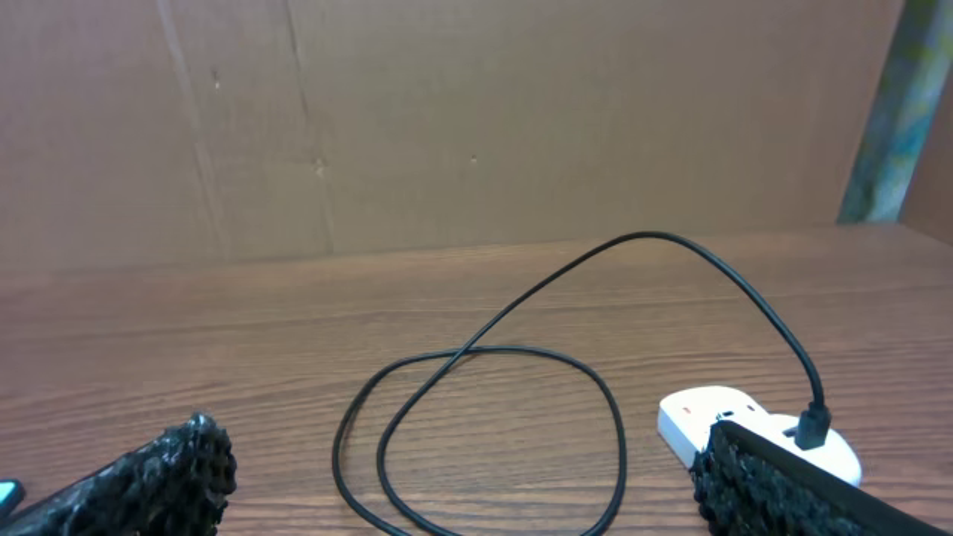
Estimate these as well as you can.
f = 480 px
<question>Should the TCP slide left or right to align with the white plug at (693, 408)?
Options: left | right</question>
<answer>right</answer>
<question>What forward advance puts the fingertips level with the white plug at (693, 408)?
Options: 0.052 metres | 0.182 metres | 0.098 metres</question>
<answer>0.182 metres</answer>
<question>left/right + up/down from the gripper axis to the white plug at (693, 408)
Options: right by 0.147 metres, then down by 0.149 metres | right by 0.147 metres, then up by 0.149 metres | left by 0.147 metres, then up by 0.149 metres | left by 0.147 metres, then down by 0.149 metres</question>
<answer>right by 0.147 metres, then down by 0.149 metres</answer>
